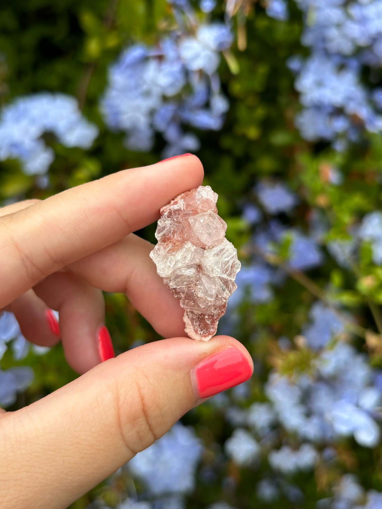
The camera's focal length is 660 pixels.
Between the spot at (x=187, y=22) and the spot at (x=42, y=260), which is at greater depth?
the spot at (x=187, y=22)
How much farther into the scene does the spot at (x=357, y=366) lie than the mineral specimen at (x=195, y=259)?
approx. 6.2 centimetres
Is the spot at (x=38, y=329) less than 38 centimetres from the camera?
yes
